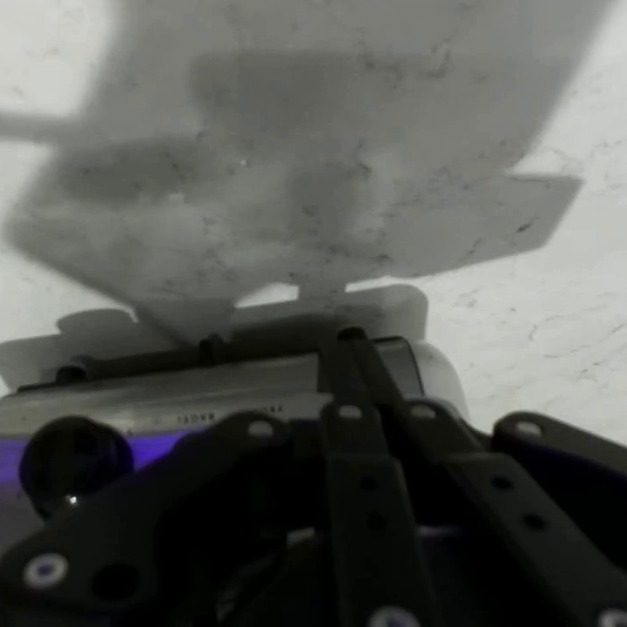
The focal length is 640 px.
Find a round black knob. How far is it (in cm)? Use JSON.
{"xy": [73, 466], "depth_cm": 16.2}
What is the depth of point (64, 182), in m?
0.162
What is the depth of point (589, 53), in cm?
14.2
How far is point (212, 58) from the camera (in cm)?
13.6
